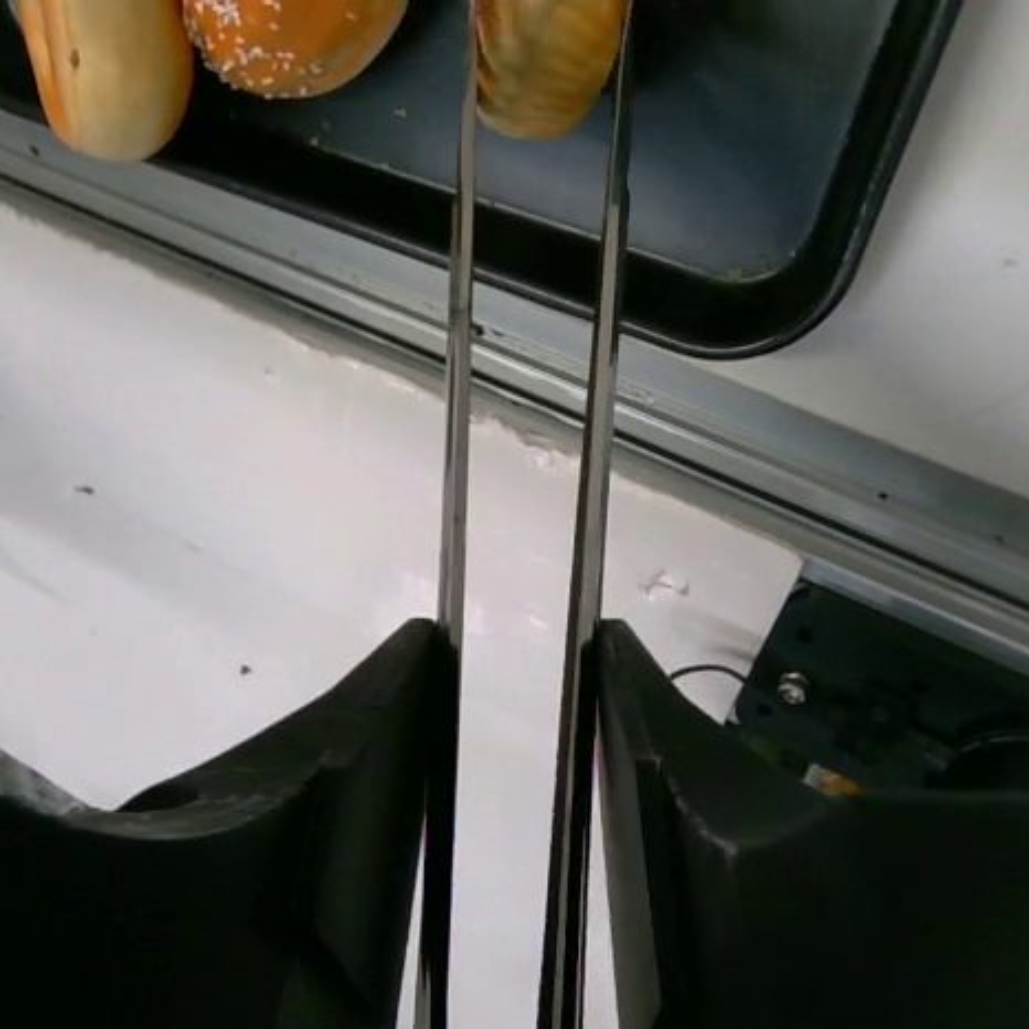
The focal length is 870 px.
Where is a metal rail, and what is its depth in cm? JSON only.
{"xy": [884, 520], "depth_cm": 28.3}
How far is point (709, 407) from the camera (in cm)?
28.6
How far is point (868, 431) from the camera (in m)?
0.260
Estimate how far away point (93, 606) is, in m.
0.528
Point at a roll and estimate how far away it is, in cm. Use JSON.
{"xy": [548, 56], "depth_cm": 19.2}
